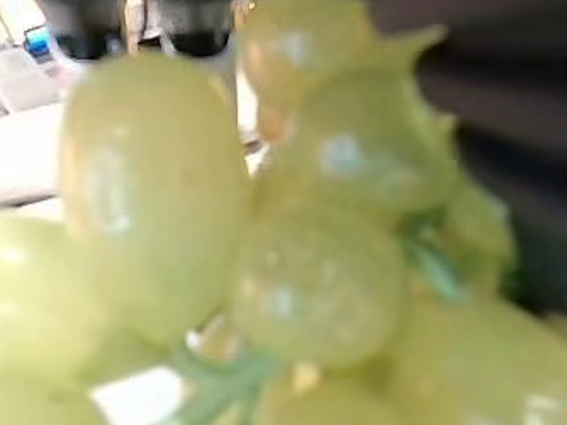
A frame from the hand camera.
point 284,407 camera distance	6.4 cm
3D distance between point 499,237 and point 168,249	4.6 cm
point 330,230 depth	6.6 cm
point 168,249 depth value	6.6 cm
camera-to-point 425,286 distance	6.9 cm
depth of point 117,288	6.7 cm
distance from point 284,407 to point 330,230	2.3 cm
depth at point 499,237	7.6 cm
